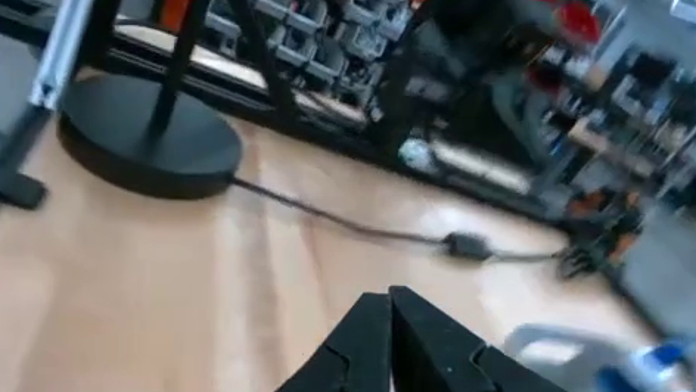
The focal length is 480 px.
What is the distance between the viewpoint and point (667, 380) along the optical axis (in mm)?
312

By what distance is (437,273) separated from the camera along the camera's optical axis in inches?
19.18

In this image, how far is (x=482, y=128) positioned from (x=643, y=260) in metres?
4.29

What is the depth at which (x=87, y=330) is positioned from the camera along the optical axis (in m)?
0.25

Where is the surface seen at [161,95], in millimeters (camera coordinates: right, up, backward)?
(-155, 83, -401)

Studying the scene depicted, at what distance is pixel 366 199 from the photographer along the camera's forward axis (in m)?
0.55

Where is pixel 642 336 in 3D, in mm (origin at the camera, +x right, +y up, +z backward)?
(375, -180, -605)

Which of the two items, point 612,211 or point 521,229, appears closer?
point 521,229

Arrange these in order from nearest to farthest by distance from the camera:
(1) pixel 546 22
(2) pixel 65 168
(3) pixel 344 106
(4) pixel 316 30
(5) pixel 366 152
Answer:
(2) pixel 65 168
(1) pixel 546 22
(5) pixel 366 152
(3) pixel 344 106
(4) pixel 316 30

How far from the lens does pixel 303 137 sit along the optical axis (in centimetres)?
58.6

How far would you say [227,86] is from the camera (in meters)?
0.56

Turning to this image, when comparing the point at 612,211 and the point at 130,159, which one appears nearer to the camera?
the point at 130,159

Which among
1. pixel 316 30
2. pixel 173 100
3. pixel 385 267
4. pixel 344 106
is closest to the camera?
pixel 173 100

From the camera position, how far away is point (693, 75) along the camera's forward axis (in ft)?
14.04

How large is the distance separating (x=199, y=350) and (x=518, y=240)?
19.92 inches

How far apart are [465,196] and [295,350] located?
44.8 cm

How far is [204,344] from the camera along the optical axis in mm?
283

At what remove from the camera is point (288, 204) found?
0.46 m

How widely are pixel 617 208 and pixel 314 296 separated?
9.187 feet

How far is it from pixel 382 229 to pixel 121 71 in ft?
0.99

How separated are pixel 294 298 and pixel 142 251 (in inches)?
4.39

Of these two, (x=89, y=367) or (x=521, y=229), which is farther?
(x=521, y=229)

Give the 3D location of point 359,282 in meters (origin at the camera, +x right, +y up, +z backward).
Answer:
(0.009, -0.074, -0.410)
